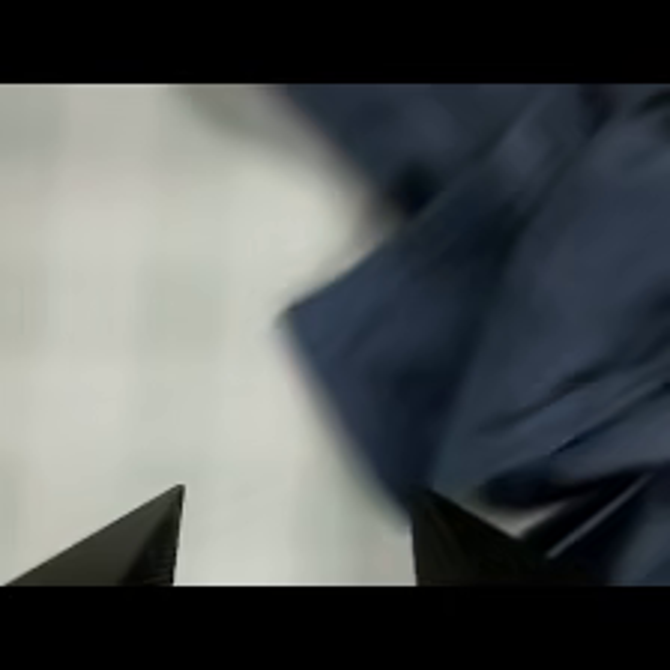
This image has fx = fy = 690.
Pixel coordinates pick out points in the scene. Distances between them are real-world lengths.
Calculate the distance from pixel column 186, row 309 to pixel column 85, row 127.

10 centimetres

From where this photo was taken, how far away is pixel column 315, row 509?

32 centimetres

Tell me how far into the scene pixel column 414, row 408 sits, measured from the camera.

34 centimetres

How far does the camera sit from pixel column 85, row 127?

32 centimetres

Are the camera and pixel column 186, row 309 separated by more than 10 centimetres?

Yes

